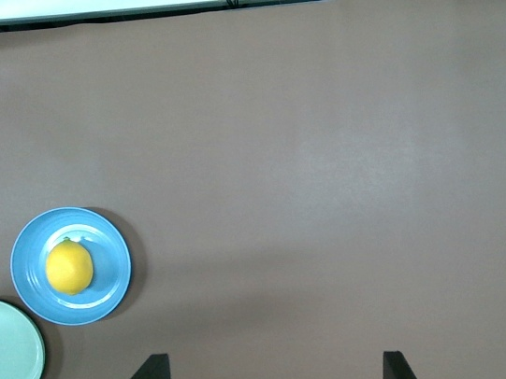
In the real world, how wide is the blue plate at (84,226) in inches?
7.6 inches

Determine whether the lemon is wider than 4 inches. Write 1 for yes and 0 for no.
0

